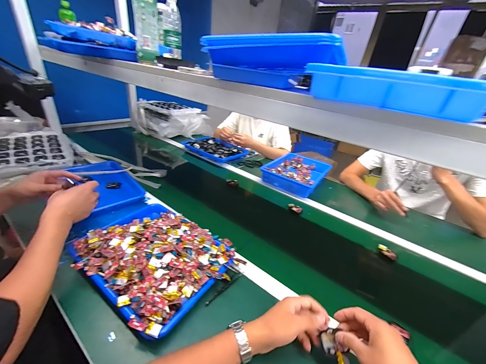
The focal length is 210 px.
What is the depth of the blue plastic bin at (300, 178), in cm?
104.6
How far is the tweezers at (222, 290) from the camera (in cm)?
47.9
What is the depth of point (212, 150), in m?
1.191
